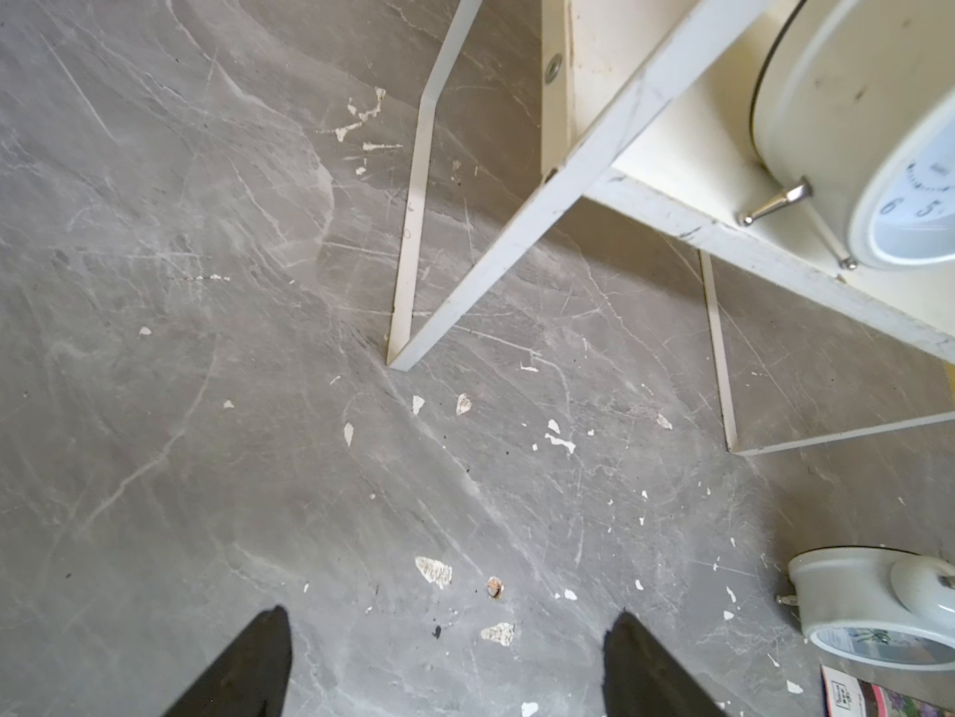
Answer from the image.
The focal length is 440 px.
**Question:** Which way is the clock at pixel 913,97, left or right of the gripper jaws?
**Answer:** right

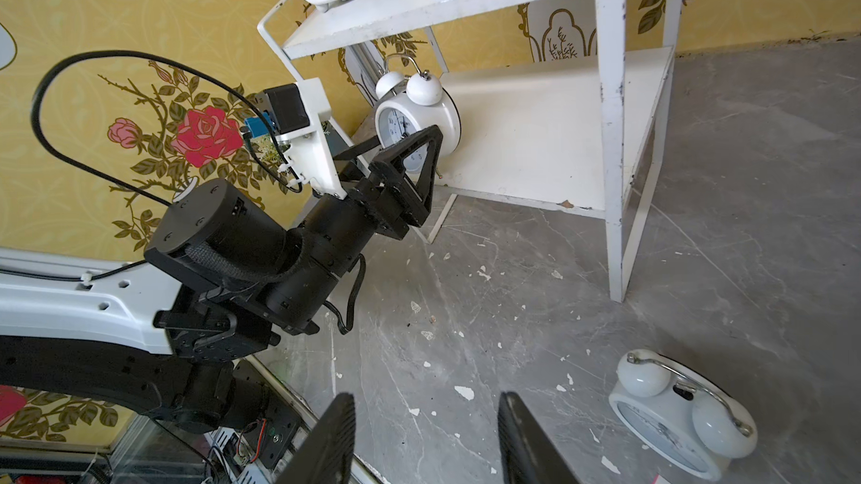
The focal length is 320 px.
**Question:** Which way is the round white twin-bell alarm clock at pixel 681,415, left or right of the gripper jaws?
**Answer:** right

